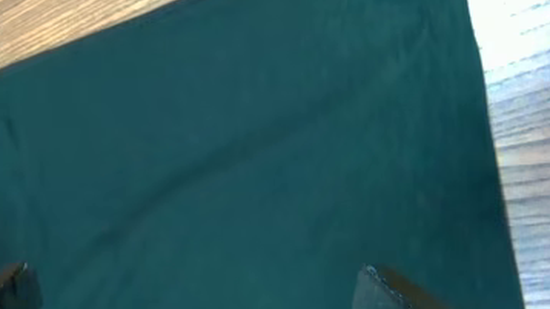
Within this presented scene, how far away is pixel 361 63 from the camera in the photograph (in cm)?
30.0

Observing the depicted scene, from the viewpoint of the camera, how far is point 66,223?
40.9 cm

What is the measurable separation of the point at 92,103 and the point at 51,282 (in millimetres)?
169

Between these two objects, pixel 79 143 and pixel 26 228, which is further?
pixel 26 228

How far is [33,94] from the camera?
1.311ft

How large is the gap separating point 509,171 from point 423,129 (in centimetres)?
4.6

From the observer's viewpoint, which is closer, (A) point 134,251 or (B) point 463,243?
(B) point 463,243

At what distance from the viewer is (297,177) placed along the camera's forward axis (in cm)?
32.7

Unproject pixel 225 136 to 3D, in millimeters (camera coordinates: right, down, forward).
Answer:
(-35, -13, 341)

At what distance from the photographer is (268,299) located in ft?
1.148

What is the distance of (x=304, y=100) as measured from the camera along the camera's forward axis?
0.316 meters

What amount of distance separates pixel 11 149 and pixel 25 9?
0.414 feet

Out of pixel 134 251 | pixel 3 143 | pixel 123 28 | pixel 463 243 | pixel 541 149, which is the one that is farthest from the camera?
pixel 3 143

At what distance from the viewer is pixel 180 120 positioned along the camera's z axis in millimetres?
351

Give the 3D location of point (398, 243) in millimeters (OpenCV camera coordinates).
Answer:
(70, 51, 311)

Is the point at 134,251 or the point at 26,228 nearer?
the point at 134,251

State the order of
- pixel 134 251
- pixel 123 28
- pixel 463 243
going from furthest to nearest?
pixel 134 251
pixel 123 28
pixel 463 243

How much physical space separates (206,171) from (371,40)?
14.0 centimetres

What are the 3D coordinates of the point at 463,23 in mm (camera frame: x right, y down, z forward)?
(98, -70, 277)

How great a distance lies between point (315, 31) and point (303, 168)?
86 millimetres

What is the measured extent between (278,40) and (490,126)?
0.420 feet

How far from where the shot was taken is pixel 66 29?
37.4cm

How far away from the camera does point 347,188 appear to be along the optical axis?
317 millimetres
